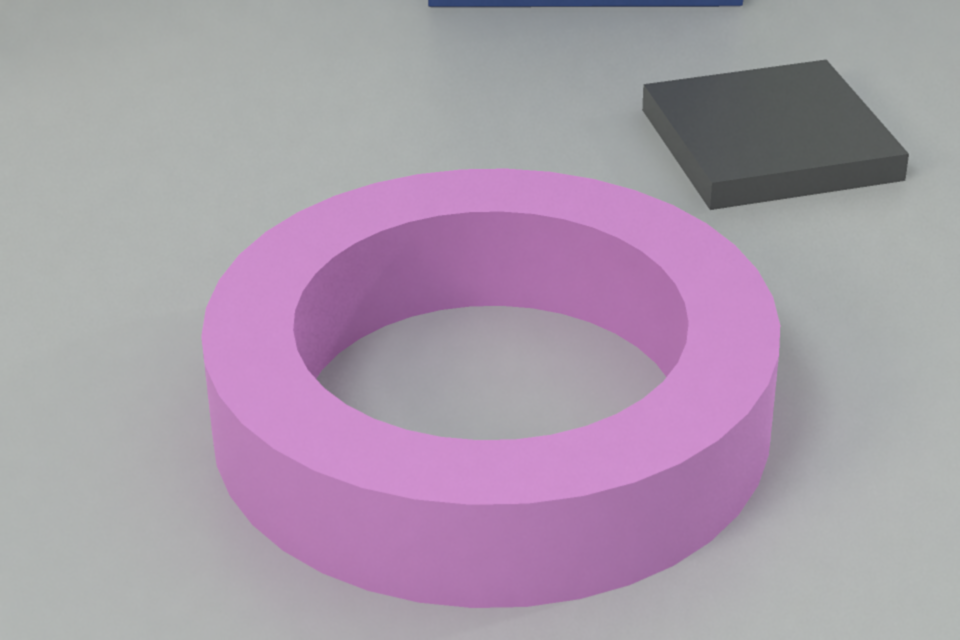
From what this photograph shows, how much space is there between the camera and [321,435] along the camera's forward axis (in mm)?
346

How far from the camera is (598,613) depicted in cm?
34.3

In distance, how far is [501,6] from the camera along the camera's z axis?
0.537 meters

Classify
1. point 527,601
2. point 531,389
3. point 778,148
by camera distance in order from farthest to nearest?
point 778,148 → point 531,389 → point 527,601

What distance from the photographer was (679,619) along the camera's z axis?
1.120 ft

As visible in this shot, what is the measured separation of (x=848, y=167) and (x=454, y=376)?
0.116 metres

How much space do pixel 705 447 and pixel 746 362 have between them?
27 mm

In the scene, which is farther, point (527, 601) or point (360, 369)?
point (360, 369)

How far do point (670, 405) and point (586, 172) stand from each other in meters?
0.124

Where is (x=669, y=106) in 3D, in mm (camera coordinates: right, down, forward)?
(46, -52, 476)

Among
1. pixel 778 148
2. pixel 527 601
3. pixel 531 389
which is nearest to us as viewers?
pixel 527 601

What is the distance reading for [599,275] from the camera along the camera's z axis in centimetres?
40.6

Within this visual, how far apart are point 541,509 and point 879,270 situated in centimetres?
13.3

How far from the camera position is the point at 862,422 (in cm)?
38.6

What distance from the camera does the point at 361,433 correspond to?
34.6 centimetres

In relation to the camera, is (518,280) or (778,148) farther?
(778,148)

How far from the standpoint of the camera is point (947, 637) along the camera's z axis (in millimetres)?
337

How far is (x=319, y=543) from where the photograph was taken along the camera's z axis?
0.348 meters

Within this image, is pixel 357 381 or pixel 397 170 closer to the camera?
pixel 357 381

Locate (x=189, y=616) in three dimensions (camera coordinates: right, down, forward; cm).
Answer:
(-5.1, 5.2, 34.3)

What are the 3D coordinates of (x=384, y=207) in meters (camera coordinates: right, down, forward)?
(-0.020, -0.024, 0.408)

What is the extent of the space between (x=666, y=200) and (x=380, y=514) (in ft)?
0.482

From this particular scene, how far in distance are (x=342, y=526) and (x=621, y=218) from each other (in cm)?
10.0
